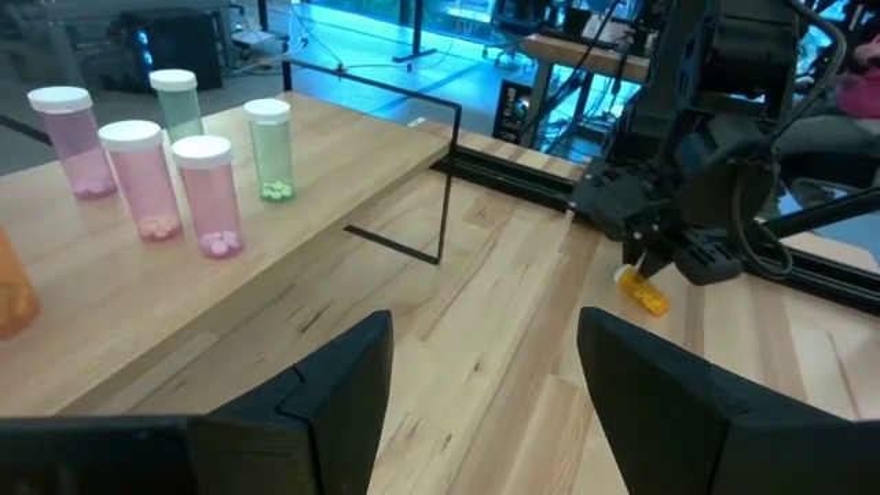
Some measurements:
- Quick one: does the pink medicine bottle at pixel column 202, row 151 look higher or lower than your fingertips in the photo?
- higher
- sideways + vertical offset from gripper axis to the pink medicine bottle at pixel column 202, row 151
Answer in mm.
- 127 mm left, then 28 mm up
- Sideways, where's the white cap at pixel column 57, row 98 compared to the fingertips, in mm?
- 224 mm left
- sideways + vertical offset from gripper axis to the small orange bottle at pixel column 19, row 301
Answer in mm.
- 192 mm left, then 29 mm down
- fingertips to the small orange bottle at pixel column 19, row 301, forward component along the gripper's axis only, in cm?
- about 7.3 cm
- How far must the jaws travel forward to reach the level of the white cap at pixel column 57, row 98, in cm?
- about 15.9 cm
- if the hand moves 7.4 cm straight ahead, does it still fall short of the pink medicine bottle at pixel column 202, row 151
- yep
